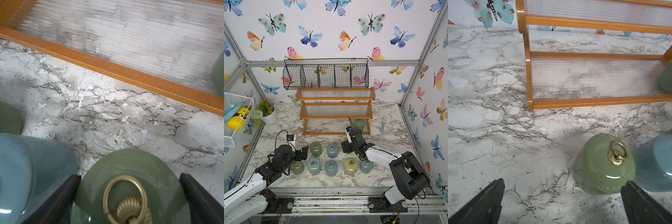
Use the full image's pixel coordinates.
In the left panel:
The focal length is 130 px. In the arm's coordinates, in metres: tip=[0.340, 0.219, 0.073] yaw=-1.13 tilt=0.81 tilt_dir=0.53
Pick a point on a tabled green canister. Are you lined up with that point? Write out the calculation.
Tabled green canister: pixel (129, 164)
Where the gripper would land if it went straight down: (133, 183)
Error right in the image ≈ -0.002 m
Error up in the image ≈ 0.013 m
Image right, in the arm's axes = (cos(yaw), sin(yaw)) = (cos(-1.13), sin(-1.13)) = (0.427, -0.904)
Image up, in the arm's axes = (-sin(yaw), cos(yaw)) = (0.904, 0.427)
Move = error right × image right + error up × image up = -0.002 × (0.427, -0.904) + 0.013 × (0.904, 0.427) = (0.011, 0.007) m
New position = tip + move = (0.340, 0.219) + (0.011, 0.007) = (0.351, 0.226) m
Length of the move = √(0.011² + 0.007²) = 0.013 m
Lined up (within 0.02 m)? 0.013 < 0.02, so yes
